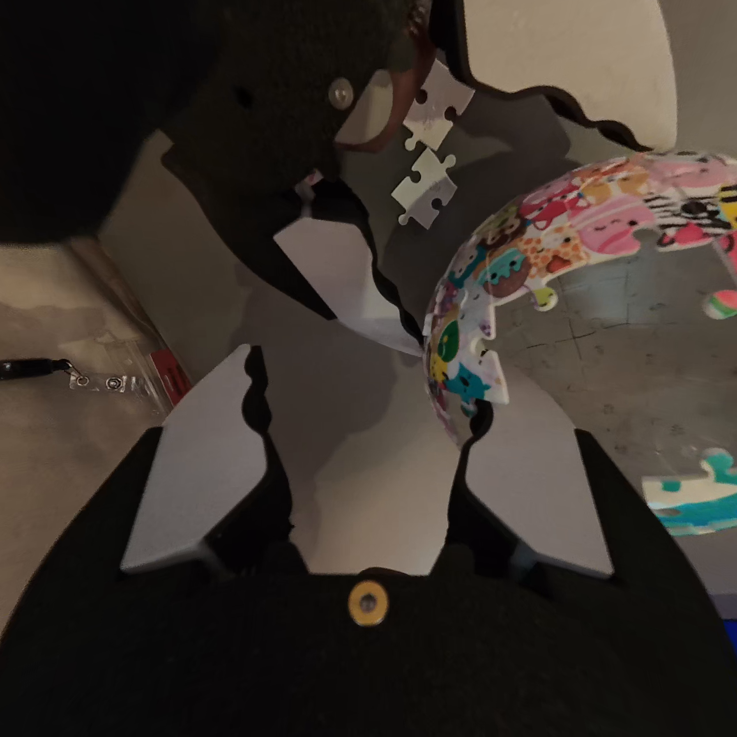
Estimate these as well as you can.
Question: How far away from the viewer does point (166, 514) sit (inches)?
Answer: 2.6 in

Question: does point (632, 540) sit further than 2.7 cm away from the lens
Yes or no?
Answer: Yes

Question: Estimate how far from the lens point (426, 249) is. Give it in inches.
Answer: 7.6 in

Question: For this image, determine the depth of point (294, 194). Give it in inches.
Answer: 4.2 in

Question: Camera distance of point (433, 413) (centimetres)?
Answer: 24.0 cm

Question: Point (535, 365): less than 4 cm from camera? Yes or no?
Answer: No

